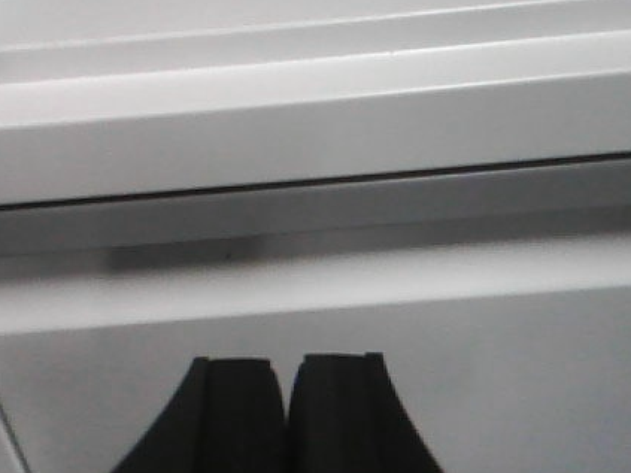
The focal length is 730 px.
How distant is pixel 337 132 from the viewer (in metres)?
0.18

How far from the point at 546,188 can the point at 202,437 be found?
132 millimetres

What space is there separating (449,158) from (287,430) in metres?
0.11

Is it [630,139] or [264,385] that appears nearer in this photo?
[264,385]

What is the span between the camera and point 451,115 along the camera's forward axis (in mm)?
178

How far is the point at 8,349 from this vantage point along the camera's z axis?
0.21 metres

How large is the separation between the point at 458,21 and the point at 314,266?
0.253 feet

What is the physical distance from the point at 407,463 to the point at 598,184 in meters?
0.13

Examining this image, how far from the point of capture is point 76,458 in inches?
9.26

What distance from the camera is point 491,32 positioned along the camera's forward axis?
0.634 ft

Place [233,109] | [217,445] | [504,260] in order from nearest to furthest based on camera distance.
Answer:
[217,445] < [233,109] < [504,260]

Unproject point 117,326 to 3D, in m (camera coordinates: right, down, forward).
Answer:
(-0.057, 0.026, 0.211)

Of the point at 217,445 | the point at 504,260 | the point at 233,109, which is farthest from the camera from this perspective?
the point at 504,260

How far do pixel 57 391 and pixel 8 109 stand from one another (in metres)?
0.09

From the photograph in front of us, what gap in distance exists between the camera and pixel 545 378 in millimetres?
221

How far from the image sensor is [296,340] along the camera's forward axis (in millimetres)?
208

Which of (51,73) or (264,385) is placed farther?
(51,73)

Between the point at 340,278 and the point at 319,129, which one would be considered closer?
the point at 319,129

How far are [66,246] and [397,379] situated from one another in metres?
0.10

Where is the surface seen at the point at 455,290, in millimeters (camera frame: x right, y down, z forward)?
(40, 15, 211)

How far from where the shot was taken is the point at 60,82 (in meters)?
0.19

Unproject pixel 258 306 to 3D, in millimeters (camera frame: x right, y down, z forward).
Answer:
(-16, 20, 211)

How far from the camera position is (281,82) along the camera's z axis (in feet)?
0.59
